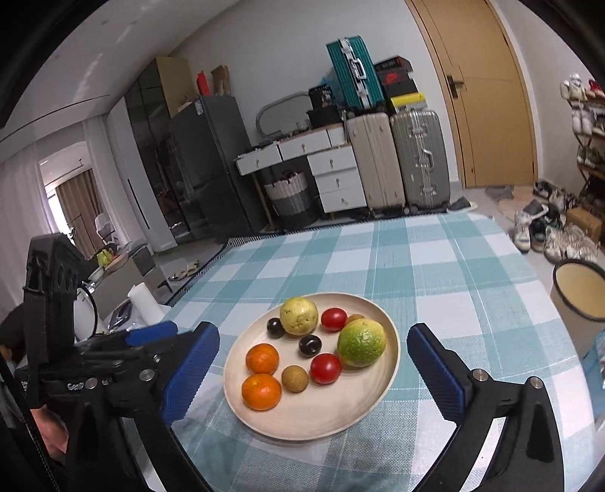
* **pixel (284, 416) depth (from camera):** 19 cm
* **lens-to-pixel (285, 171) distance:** 207 cm
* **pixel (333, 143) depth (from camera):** 154 cm
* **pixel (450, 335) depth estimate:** 22 cm
